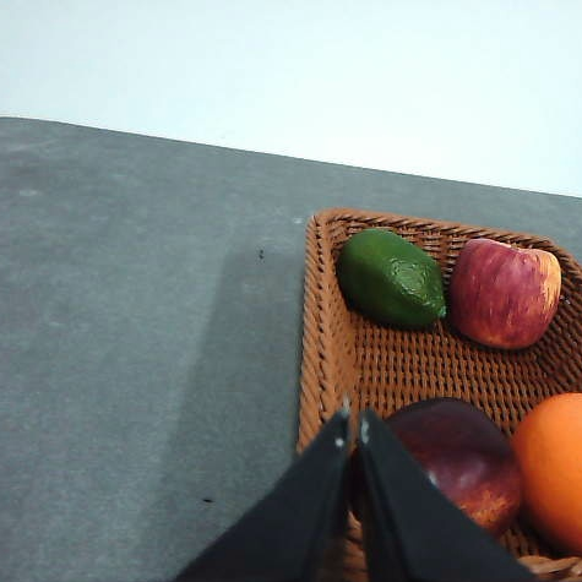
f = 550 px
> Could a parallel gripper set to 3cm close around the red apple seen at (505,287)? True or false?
False.
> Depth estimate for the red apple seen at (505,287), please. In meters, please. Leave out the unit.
0.343
